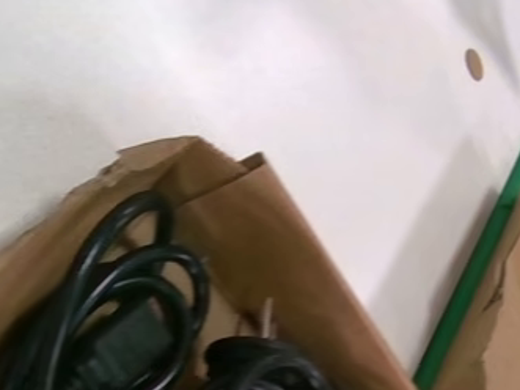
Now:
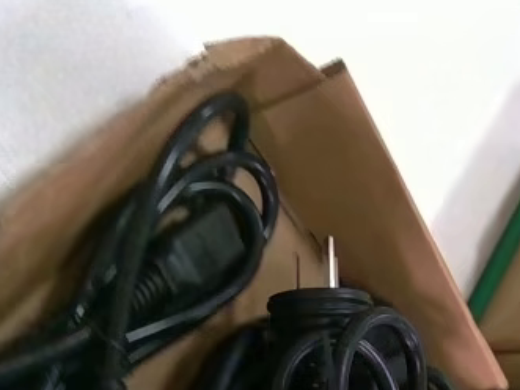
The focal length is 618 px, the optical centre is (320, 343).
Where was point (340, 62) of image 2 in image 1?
[260, 154]
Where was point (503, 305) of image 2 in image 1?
[453, 367]
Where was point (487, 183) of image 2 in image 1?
[436, 241]
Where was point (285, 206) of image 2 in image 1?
[221, 290]
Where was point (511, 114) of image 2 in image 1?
[457, 171]
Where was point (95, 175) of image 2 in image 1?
[4, 291]
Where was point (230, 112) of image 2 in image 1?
[153, 208]
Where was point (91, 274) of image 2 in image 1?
[9, 384]
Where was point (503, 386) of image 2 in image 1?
out of view
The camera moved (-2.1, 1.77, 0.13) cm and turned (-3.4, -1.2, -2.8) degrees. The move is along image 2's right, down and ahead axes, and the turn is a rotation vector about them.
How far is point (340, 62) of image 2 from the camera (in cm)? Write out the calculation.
In image 1: (260, 154)
Lens distortion: small
Corrected for the turn = (260, 154) rotated by (3.4, 1.2, 2.8) degrees = (282, 111)
Shift in x = 282 − 340 = -58 px
Pixels from centre = 282 − 320 = -38 px
Depth = (focal length × move right − pixels from centre × move ahead) ÷ shift = (618 × (-2.1) − (-38) × 0.13) ÷ (-58) = (-1297.8 − (-4.94)) ÷ (-58) = -1292.86 ÷ (-58) = 22.3 cm
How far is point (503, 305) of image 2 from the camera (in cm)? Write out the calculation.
In image 1: (453, 367)
Lens distortion: small
Corrected for the turn = (453, 367) rotated by (3.4, 1.2, 2.8) degrees = (466, 337)
Shift in x = 466 − 503 = -37 px
Pixels from centre = 466 − 320 = 146 px
Depth = (focal length × move right − pixels from centre × move ahead) ÷ shift = (618 × (-2.1) − 146 × 0.13) ÷ (-37) = (-1297.8 − 18.98) ÷ (-37) = -1316.78 ÷ (-37) = 35.6 cm
